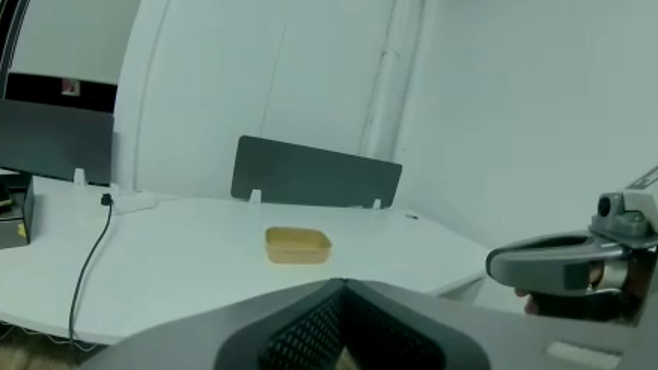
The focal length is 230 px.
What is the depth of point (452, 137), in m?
1.154
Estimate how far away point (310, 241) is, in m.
0.637
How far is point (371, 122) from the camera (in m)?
1.100
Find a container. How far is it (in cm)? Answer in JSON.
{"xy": [316, 250], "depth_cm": 55.3}
